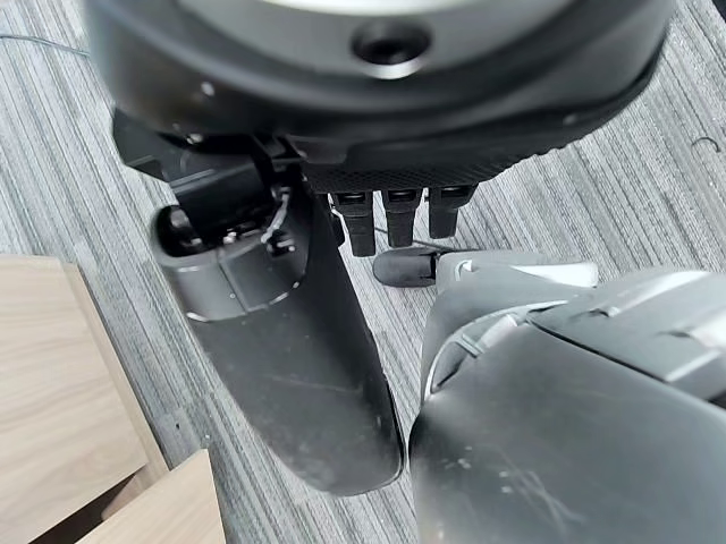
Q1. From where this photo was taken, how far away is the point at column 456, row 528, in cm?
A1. 7.1 cm.

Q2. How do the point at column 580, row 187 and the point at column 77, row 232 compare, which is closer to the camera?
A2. The point at column 580, row 187 is closer to the camera.

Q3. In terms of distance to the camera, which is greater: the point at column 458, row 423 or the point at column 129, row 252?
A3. The point at column 129, row 252 sits farther back.

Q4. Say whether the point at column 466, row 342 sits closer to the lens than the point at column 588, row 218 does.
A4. yep

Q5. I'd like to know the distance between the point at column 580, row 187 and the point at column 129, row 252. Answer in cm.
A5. Best guess: 81.6 cm.

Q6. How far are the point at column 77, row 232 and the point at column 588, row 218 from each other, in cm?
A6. It's about 93.7 cm.

